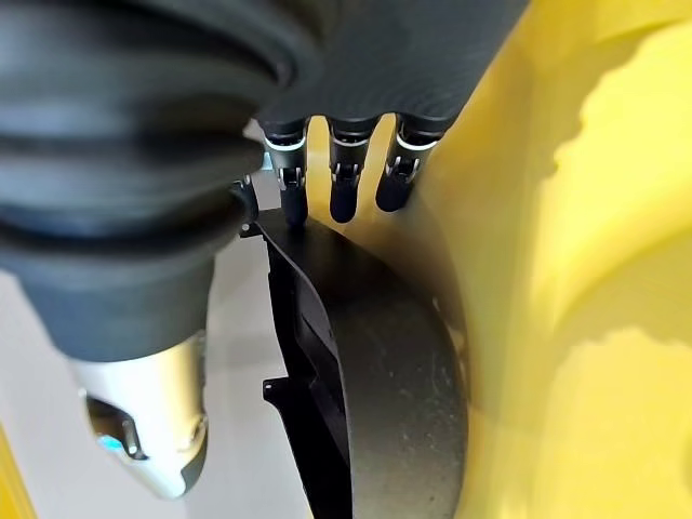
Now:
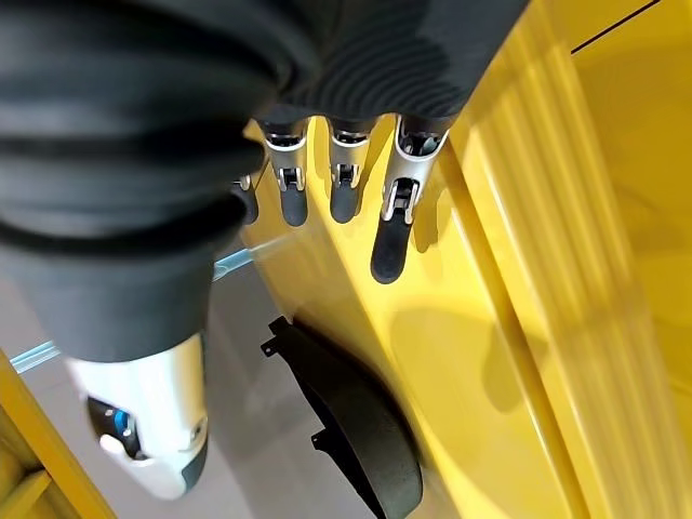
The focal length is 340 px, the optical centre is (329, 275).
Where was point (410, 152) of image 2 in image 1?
on the gripper
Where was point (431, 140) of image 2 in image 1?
on the gripper
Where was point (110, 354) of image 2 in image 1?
on the gripper
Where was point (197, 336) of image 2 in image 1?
on the gripper
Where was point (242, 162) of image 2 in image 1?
on the gripper
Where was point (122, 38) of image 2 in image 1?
on the gripper
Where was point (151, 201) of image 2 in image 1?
on the gripper
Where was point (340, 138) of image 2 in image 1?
on the gripper
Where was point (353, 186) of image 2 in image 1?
on the gripper
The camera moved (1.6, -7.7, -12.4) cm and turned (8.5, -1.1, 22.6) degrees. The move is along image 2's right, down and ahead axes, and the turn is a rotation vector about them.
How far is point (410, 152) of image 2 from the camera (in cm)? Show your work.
In image 1: it moves with the camera, so can't triangulate
Depth: about 10.2 cm
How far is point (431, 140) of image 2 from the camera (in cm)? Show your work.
In image 1: it moves with the camera, so can't triangulate
Depth: about 9.8 cm
